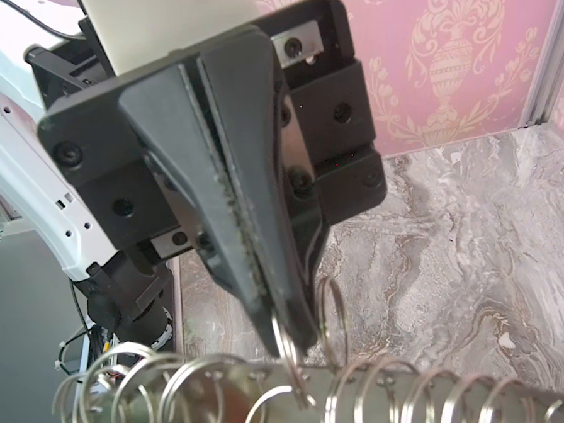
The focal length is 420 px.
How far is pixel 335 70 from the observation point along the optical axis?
0.496 ft

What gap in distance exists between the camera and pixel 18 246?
2.315ft

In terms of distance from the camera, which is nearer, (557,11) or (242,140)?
(242,140)

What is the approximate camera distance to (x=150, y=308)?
19.29 inches

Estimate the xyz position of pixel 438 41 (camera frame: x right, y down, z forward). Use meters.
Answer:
(0.270, -0.270, 0.740)

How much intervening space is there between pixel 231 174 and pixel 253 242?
18 mm

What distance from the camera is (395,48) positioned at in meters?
0.733

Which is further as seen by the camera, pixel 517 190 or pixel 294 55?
pixel 517 190

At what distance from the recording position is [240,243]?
0.289 feet

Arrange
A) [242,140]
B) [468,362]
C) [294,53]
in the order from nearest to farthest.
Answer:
[242,140] → [294,53] → [468,362]

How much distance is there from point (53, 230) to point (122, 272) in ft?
0.239

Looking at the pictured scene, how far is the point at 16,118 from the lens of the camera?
16.18 inches

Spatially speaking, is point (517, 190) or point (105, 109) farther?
point (517, 190)

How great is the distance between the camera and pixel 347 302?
0.560m

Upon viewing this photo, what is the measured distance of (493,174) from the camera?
714mm

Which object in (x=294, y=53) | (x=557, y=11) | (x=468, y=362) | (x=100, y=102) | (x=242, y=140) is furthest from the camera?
(x=557, y=11)

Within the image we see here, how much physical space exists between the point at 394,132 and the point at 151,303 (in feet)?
1.826

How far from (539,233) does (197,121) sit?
64.6cm

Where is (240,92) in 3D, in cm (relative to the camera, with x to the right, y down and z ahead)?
(-1.0, -2.8, 11.1)

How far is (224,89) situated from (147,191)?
2.20 inches

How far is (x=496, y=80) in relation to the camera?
80.8 cm

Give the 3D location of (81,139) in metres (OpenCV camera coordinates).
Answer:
(-0.058, -0.019, 0.131)

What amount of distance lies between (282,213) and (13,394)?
0.571 m
